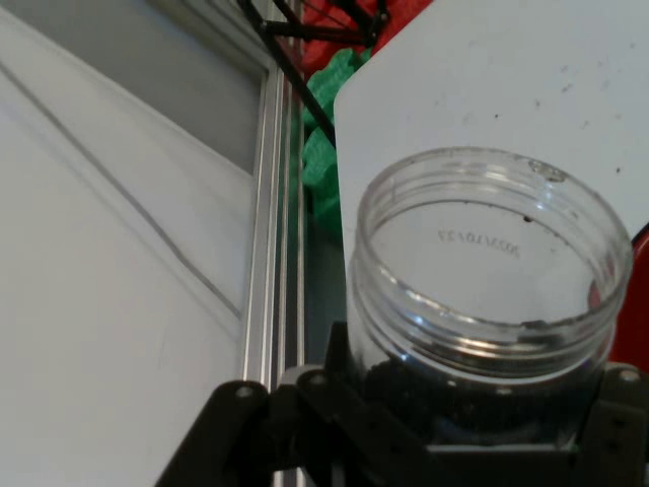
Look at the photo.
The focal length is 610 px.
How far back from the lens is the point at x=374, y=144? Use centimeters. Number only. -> 70.1
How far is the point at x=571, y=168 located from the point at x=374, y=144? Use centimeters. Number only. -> 27.1
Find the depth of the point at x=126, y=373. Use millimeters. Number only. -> 639
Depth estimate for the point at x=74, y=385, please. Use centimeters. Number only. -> 59.4
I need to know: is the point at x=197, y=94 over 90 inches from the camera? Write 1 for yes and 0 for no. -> 0
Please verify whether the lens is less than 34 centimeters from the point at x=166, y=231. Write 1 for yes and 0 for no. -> 0
